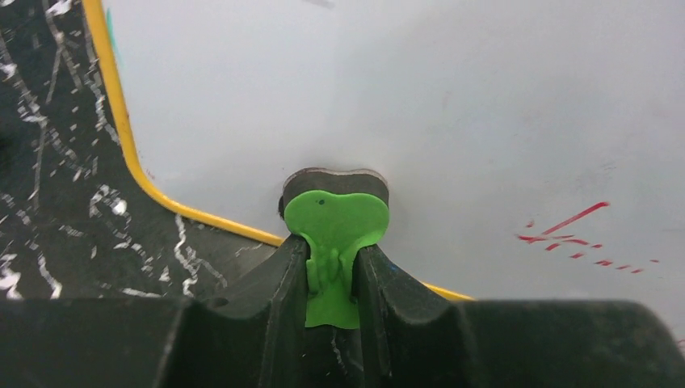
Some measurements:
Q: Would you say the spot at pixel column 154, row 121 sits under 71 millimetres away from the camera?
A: no
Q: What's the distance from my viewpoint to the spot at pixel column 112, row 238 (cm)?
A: About 16.6 centimetres from the camera.
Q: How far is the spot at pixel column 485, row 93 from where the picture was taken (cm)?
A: It's 10.9 centimetres away.
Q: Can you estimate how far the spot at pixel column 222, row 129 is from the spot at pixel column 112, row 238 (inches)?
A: Straight line: 3.4 inches.
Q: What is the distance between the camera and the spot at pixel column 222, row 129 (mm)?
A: About 130 millimetres.
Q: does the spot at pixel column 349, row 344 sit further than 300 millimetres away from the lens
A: no
